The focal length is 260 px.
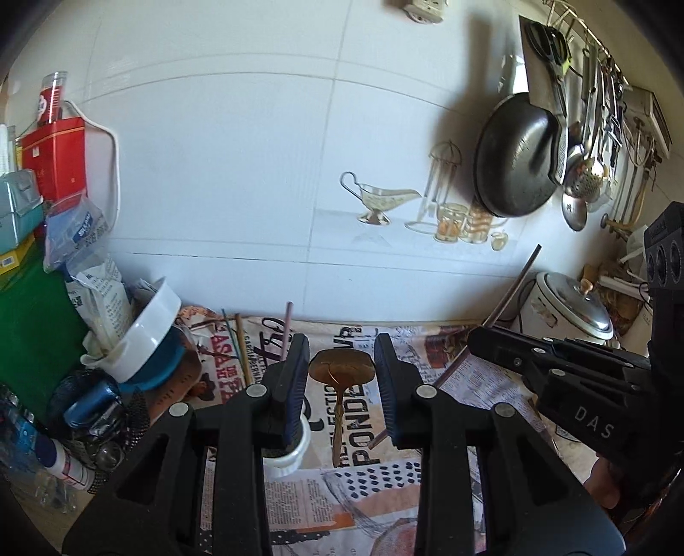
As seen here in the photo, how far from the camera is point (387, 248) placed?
44.4 centimetres

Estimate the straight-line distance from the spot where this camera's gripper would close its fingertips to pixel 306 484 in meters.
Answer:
0.291

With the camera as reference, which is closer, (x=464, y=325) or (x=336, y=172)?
(x=336, y=172)

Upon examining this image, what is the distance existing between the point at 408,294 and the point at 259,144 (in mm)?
379

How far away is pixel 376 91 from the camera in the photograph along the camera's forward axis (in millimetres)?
300

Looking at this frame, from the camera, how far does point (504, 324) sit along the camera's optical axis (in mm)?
589

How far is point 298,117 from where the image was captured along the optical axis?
308 millimetres

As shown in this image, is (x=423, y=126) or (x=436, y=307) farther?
(x=436, y=307)

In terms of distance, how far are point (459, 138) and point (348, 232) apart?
0.242m

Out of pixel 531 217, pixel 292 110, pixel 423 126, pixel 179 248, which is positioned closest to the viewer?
pixel 292 110

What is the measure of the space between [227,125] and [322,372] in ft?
1.121

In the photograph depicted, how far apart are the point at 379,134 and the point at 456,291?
35.9cm

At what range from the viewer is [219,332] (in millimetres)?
458

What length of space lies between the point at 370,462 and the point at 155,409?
33.3 cm

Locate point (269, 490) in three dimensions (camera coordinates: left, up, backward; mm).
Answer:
(98, -287, -253)

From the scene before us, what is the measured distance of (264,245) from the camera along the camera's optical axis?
1.329ft

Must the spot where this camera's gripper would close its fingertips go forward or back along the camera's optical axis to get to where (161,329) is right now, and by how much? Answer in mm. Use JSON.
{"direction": "forward", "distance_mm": 155}

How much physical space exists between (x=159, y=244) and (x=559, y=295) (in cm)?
77.8

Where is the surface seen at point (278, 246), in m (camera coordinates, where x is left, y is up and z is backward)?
(0.103, 0.046, -0.410)

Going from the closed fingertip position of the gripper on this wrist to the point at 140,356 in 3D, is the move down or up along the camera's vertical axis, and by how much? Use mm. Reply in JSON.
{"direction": "down", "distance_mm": 70}

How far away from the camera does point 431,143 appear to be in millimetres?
351

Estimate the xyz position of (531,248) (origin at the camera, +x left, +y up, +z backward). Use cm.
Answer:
(-44.4, 6.3, -50.1)

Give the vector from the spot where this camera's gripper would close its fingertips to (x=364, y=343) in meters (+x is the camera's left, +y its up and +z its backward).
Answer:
(-0.045, -0.105, -0.400)

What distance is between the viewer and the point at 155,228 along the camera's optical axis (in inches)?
13.74

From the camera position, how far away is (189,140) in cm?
29.2

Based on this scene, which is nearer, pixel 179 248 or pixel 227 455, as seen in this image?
pixel 227 455

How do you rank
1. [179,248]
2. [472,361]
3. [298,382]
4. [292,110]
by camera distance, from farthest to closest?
[472,361], [179,248], [292,110], [298,382]
